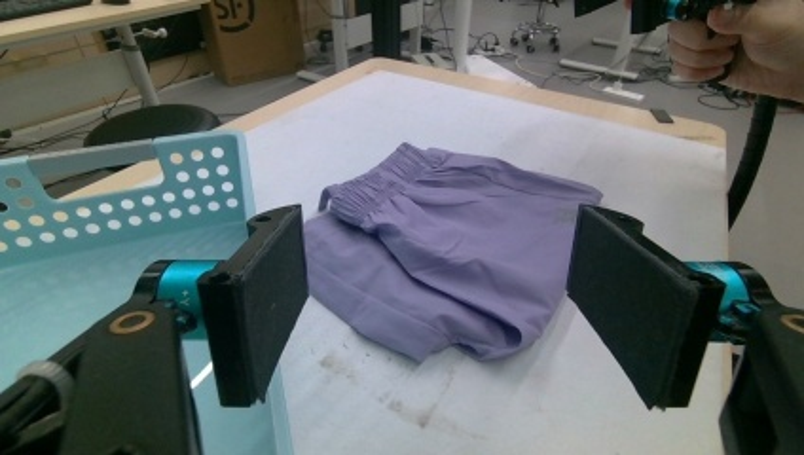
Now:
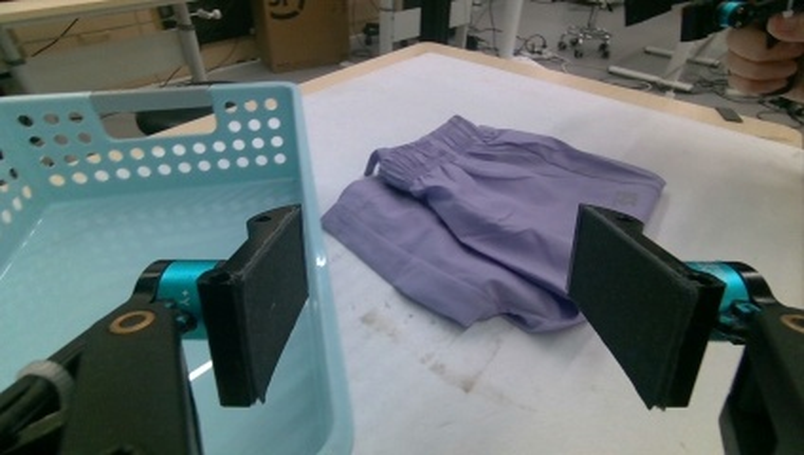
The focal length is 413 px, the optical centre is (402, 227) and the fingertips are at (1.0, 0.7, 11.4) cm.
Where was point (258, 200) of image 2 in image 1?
[215, 244]
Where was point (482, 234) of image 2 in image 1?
[431, 267]
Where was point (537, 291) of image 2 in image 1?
[484, 321]
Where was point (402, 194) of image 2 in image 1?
[355, 230]
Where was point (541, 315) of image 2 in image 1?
[488, 344]
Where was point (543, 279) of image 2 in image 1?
[489, 309]
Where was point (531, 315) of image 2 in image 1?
[480, 345]
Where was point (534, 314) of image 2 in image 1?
[482, 343]
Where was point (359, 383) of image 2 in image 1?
[321, 430]
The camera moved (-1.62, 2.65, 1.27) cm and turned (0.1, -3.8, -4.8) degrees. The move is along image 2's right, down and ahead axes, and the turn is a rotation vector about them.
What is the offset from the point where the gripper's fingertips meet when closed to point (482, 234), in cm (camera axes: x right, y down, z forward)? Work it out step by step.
Match in image 1: (431, 267)
Lens distortion: small
Without the rotation = (431, 267) rotated by (-0.1, 3.8, 4.8) degrees = (455, 271)
Parallax in y = 271 - 234 = 37 px
Pixels from centre = 271 - 227 = 44 px
Depth = (focal length * move down - pixels from centre * move ahead) / parallax = (413 * 2.65 - 44 * 1.27) / 37 = (1094.45 - 55.88) / 37 = 1038.57 / 37 = 28.1 cm
Right of the camera = (x - centre x) * depth / focal length = (482 - 402) * 28.1 / 413 = 5.4 cm
Down from the camera = (y - centre y) * depth / focal length = (234 - 227) * 28.1 / 413 = 0.5 cm
Offset = (right, down, depth) - fingertips = (5.4, 0.5, 28.1) - (1.0, 0.7, 11.4) = (4.4, -0.2, 16.7) cm
Is that point where the fingertips would close? no
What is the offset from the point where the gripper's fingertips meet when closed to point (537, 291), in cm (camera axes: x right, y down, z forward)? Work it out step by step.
Match in image 1: (484, 321)
Lens distortion: small
Without the rotation = (484, 321) rotated by (-0.1, 3.8, 4.8) degrees = (505, 331)
Parallax in y = 331 - 291 = 40 px
Pixels from centre = 331 - 227 = 104 px
Depth = (focal length * move down - pixels from centre * move ahead) / parallax = (413 * 2.65 - 104 * 1.27) / 40 = (1094.45 - 132.08) / 40 = 962.37 / 40 = 24.1 cm
Right of the camera = (x - centre x) * depth / focal length = (537 - 402) * 24.1 / 413 = 7.9 cm
Down from the camera = (y - centre y) * depth / focal length = (291 - 227) * 24.1 / 413 = 3.7 cm
Offset = (right, down, depth) - fingertips = (7.9, 3.7, 24.1) - (1.0, 0.7, 11.4) = (6.9, 3.0, 12.7) cm
Is that point where the fingertips would close? no
